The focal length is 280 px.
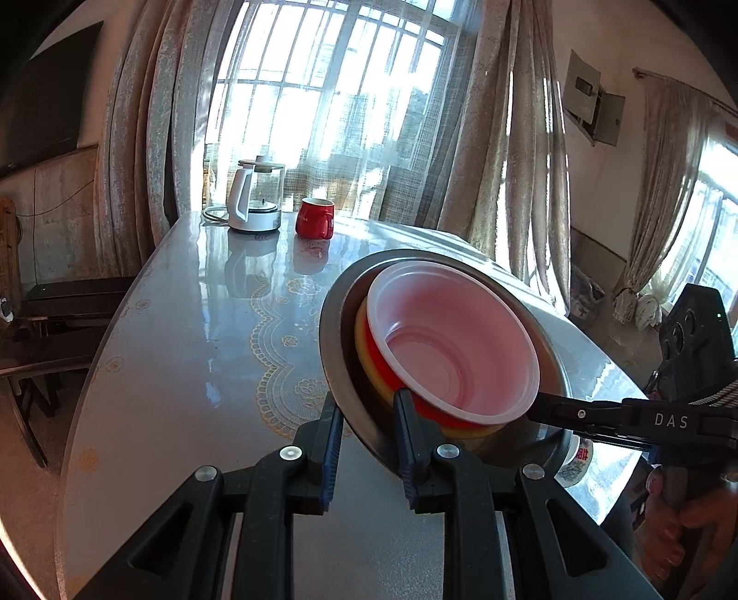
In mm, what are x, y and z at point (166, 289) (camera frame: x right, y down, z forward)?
(-306, -50, 353)

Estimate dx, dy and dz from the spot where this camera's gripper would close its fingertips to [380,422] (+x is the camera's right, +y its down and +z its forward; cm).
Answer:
(0.6, 0.7, -1.7)

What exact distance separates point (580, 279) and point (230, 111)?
2513 mm

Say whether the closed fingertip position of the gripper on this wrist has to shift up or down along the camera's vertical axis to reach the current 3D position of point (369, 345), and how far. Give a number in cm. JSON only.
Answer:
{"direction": "up", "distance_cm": 2.4}

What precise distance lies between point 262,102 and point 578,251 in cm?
254.1

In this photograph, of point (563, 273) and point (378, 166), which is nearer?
point (378, 166)

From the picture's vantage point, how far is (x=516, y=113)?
0.84 metres

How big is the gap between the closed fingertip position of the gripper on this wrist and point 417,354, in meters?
0.07

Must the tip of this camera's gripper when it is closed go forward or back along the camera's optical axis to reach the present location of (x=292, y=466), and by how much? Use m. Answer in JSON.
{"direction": "back", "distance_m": 0.057}

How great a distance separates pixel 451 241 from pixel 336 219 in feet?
1.37

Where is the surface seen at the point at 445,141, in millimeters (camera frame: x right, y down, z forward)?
(354, -810, 1045)

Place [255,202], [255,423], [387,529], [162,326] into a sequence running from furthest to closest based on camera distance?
[255,202] → [162,326] → [255,423] → [387,529]

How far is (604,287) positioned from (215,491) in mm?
2627

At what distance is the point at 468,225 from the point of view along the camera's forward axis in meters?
1.19

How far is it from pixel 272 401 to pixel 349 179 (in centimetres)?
103.6

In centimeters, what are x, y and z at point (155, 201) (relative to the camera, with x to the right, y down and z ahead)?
(-70.8, -40.7, 69.1)

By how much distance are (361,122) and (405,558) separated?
125.4cm

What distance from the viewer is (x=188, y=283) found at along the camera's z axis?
0.38 m

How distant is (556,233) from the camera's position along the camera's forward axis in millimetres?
1276

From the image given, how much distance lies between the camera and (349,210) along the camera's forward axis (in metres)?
1.13

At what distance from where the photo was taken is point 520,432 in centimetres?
15.4

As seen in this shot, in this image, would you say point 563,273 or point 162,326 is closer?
point 162,326

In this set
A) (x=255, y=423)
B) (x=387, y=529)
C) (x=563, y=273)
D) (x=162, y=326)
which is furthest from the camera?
(x=563, y=273)

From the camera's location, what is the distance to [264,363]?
0.29 meters

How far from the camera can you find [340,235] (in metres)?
0.71

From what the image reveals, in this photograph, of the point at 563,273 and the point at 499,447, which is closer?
the point at 499,447

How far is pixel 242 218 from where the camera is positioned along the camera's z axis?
547 millimetres
